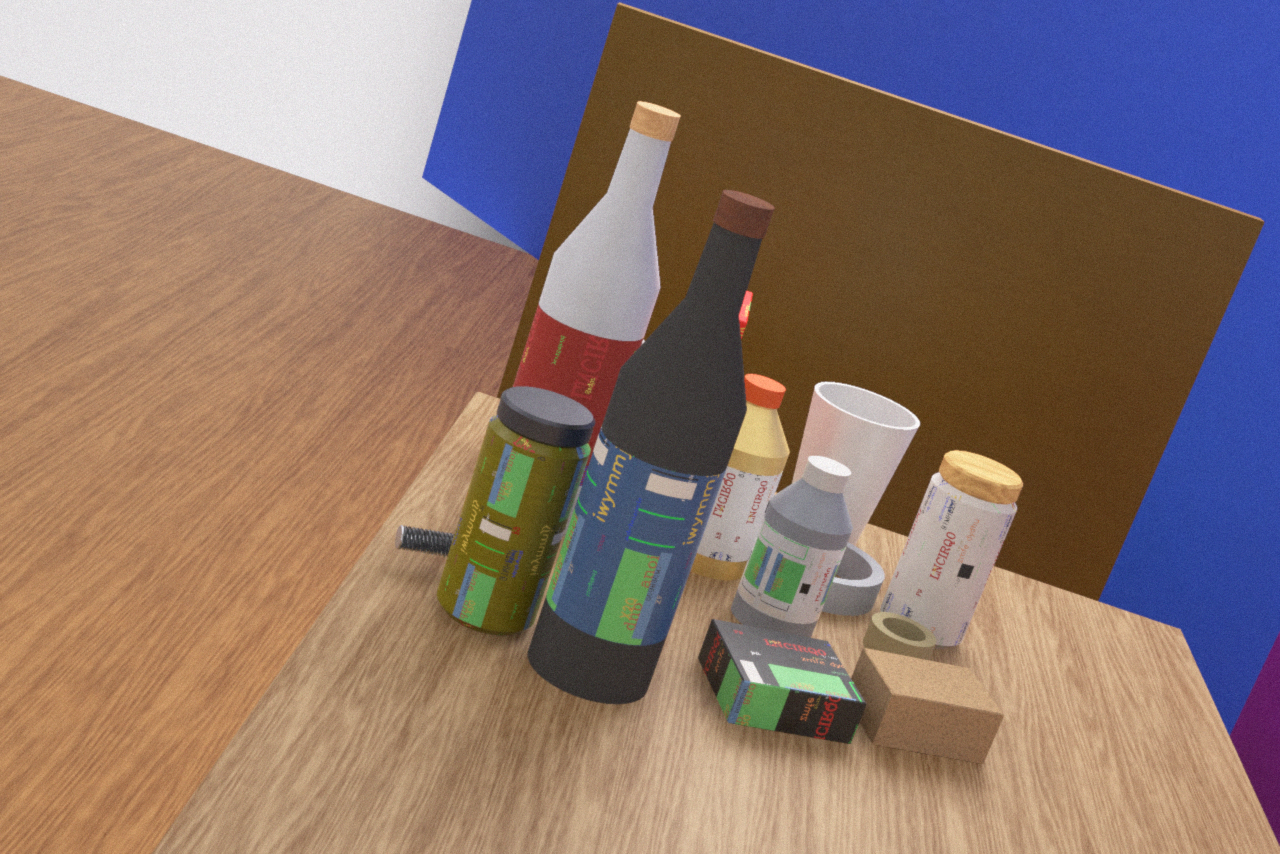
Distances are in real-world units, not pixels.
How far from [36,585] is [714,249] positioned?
217.8 cm

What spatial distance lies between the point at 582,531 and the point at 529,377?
8.75 inches

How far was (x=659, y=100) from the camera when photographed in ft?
5.55

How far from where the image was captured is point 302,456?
3700mm

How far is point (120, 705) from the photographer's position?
2.63 meters

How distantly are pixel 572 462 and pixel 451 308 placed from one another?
4012mm

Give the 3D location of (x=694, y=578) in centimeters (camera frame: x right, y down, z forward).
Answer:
(3.8, 10.7, 125.5)

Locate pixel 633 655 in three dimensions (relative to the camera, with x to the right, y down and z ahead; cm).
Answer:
(-0.4, 13.2, 103.3)

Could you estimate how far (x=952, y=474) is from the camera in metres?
1.24

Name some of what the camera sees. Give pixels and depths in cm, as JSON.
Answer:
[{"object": "bottle", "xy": [653, 479], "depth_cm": 99.3}, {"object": "box", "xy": [780, 682], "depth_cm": 106.9}]

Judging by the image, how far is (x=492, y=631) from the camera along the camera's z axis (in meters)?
1.07

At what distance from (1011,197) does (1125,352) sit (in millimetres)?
189

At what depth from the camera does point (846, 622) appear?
126.7cm

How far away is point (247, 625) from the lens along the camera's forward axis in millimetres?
2966

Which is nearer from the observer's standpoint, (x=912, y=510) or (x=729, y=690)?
(x=729, y=690)

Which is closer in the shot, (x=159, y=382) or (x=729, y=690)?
(x=729, y=690)

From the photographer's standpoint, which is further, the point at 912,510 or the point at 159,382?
the point at 159,382

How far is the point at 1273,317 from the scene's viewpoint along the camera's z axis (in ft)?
12.31
